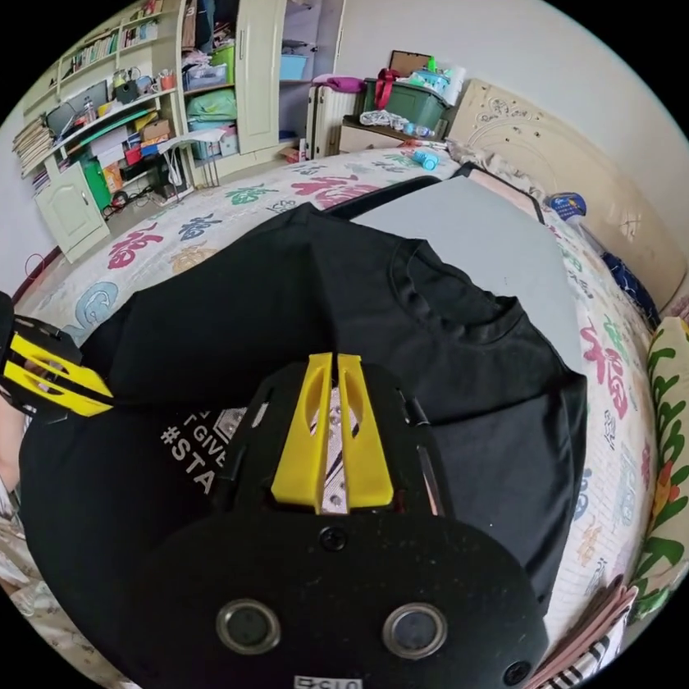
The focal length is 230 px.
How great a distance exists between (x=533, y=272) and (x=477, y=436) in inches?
15.73

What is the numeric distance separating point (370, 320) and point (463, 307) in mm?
115

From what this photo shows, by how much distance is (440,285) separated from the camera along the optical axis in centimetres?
25.9

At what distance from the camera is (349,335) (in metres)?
0.212

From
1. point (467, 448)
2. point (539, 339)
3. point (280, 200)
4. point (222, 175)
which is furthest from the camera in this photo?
point (222, 175)

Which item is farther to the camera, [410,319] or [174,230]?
[174,230]

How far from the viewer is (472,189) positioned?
61.7 cm

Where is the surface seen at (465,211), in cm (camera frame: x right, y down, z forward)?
(28.6, -32.0, 46.5)

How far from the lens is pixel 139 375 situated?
6.56 inches

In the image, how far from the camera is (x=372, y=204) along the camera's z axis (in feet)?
1.311

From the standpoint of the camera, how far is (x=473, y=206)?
0.503m

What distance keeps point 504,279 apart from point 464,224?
0.165 meters

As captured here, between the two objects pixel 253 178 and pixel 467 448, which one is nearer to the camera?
pixel 467 448

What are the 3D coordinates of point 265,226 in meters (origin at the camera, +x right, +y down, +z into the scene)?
(-0.109, -0.167, 0.296)

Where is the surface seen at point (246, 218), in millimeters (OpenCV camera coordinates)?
(-159, -210, 336)

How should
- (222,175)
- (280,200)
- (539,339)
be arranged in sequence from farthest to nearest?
(222,175) > (280,200) > (539,339)

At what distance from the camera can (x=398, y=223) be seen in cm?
36.3

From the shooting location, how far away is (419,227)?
36.8 centimetres

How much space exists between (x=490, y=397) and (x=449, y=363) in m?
0.054

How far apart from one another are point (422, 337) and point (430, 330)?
12 millimetres

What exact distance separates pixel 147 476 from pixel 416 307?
0.291m

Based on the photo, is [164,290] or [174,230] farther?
[174,230]

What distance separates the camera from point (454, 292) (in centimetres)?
25.7
